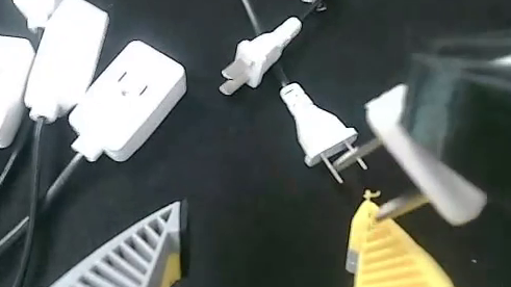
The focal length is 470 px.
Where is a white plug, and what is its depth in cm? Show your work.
Location: (133, 95)
Opposite edges: (85, 155), (166, 55)
Span in the image = sqrt((166 - 85)^2 + (155 - 55)^2) = 129 px
Real span ≈ 5.7 cm
Distance = focal length * real span / span in the image = 470 * 5.7 / 129 = 20.8 cm
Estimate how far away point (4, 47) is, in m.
0.213
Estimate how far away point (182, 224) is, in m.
0.114
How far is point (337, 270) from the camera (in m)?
0.196
